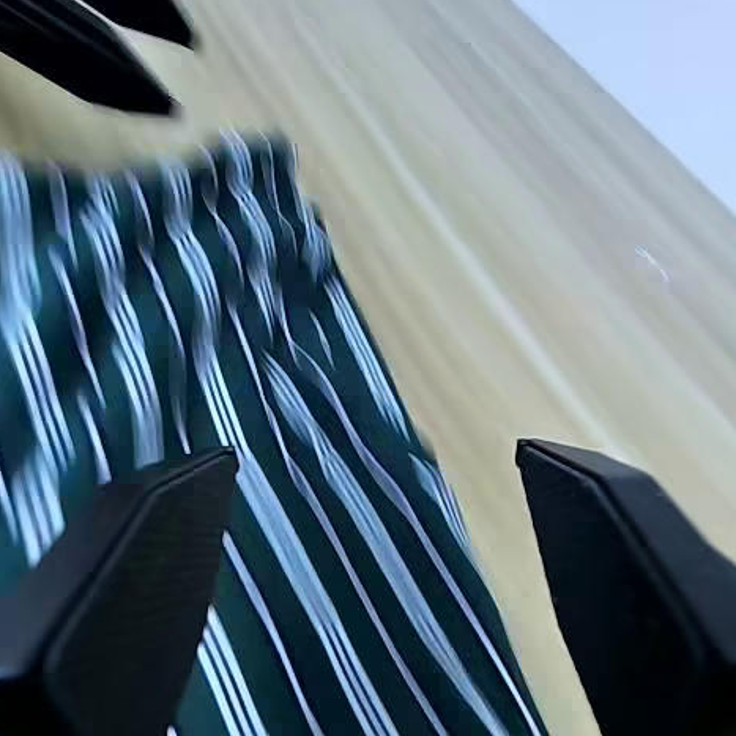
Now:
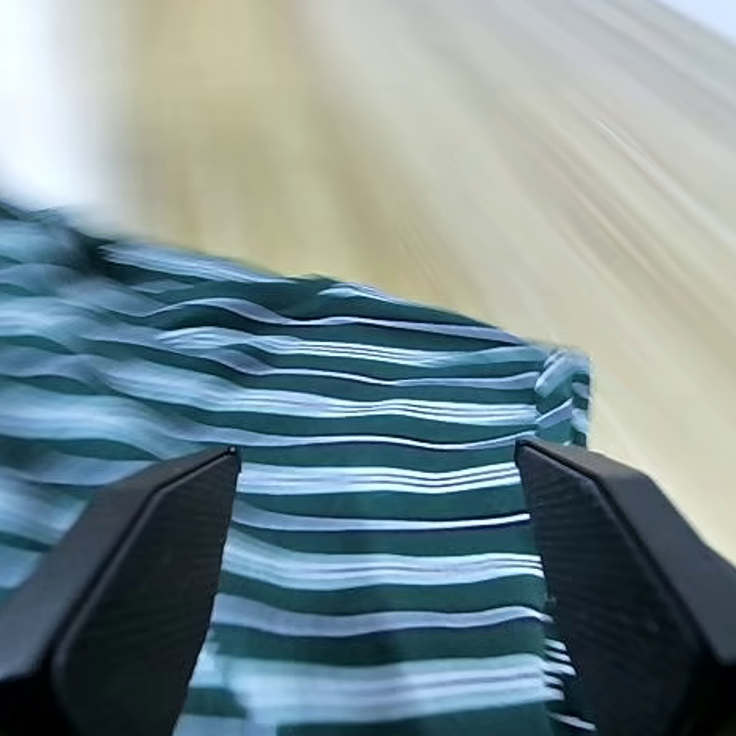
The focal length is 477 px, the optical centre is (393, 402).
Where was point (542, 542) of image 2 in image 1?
on the gripper
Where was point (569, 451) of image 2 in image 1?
on the gripper
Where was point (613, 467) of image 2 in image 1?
on the gripper
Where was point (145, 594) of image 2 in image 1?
on the gripper
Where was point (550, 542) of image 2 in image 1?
on the gripper
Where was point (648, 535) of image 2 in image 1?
on the gripper
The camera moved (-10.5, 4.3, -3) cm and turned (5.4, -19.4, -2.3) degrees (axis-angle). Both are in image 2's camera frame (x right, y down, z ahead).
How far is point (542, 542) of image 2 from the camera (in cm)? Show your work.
In image 1: it moves with the camera, so can't triangulate
Depth by eye ≈ 8.8 cm
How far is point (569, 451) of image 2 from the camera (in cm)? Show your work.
In image 1: it moves with the camera, so can't triangulate
Depth by eye ≈ 8.4 cm
